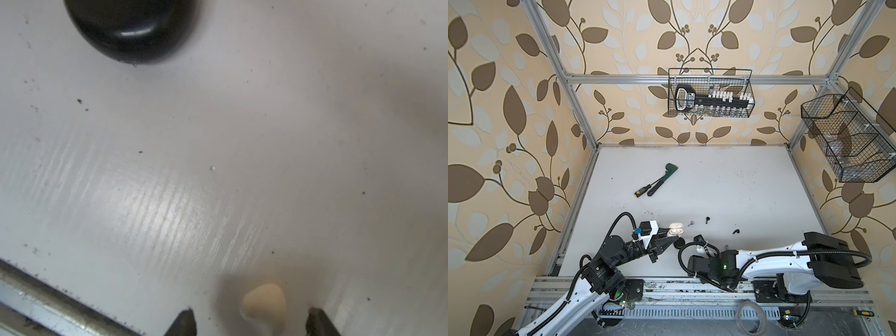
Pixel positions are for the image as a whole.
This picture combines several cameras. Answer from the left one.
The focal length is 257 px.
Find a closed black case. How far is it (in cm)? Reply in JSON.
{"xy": [130, 7], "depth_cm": 9.1}
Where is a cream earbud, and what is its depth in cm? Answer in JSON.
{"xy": [262, 309], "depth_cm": 11.1}
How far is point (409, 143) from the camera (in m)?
0.106
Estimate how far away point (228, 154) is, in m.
0.110
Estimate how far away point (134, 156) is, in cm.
11.2
